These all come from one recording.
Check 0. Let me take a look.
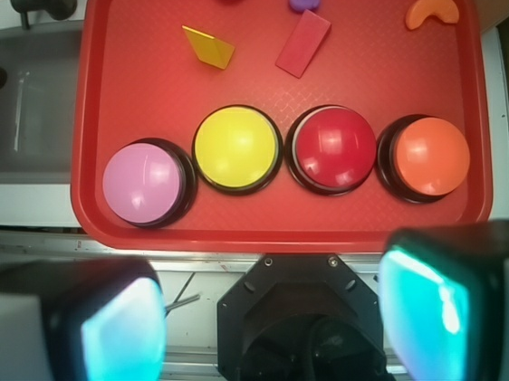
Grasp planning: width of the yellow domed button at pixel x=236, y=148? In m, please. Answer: 0.079 m.
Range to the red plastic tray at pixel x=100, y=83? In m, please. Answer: 0.297 m.
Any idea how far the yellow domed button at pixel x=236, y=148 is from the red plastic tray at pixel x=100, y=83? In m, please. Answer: 0.164 m.
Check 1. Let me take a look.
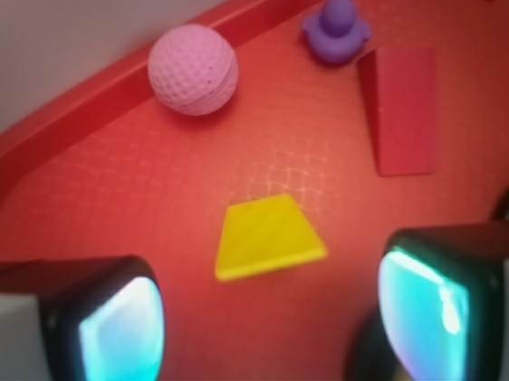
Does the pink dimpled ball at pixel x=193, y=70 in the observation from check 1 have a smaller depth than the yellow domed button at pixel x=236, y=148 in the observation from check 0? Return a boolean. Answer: True
